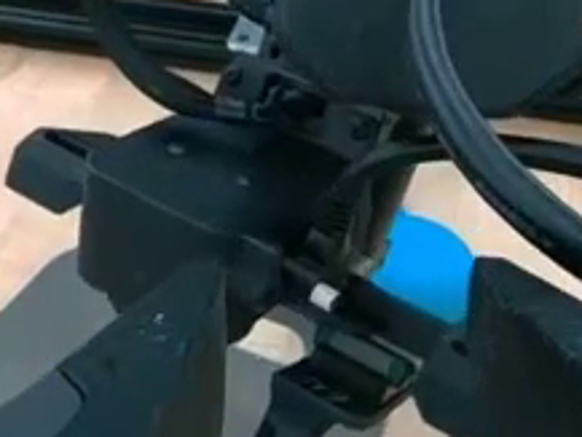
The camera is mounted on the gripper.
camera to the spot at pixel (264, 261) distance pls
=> around 0.185m
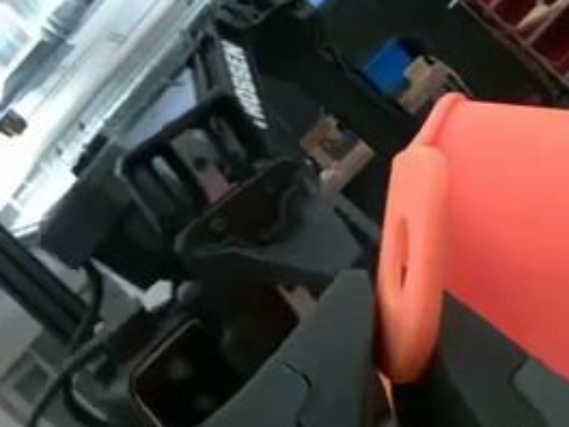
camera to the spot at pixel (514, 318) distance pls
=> around 0.126m
